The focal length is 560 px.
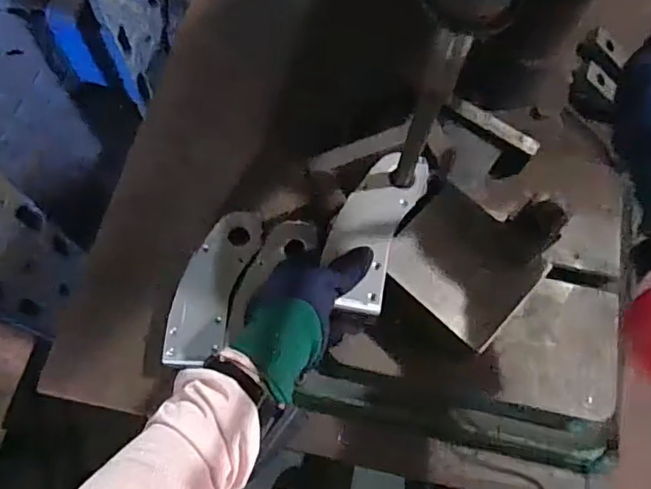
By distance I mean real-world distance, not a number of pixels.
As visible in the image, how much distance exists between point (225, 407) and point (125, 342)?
0.284 m

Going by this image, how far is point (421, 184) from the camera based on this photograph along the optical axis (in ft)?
1.799

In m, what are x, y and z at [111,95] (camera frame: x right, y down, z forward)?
(-0.401, -0.278, 1.039)

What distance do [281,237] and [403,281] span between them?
0.166 meters

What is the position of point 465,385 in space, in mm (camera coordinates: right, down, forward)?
(143, 145, 570)

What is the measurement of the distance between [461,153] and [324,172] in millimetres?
186

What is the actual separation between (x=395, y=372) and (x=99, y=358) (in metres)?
0.327

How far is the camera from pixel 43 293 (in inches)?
34.17

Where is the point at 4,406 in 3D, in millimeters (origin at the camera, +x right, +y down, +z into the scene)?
(-649, 327, 1124)

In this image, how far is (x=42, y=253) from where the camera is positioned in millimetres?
833

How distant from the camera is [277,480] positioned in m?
1.237

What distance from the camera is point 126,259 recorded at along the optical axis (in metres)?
0.624

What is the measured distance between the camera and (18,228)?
0.759 m

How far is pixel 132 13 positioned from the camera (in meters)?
0.875

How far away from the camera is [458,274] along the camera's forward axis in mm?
507

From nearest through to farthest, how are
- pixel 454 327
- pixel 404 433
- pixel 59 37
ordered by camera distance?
pixel 454 327
pixel 404 433
pixel 59 37

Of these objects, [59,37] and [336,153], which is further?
[59,37]

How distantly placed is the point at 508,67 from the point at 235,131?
34.1cm

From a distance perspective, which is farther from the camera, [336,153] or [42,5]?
[42,5]

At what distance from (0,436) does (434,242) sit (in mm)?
1063

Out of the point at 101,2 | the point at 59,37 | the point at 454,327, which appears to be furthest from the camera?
the point at 59,37

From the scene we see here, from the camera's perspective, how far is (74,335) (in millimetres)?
605

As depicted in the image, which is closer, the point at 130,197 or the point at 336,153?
the point at 336,153
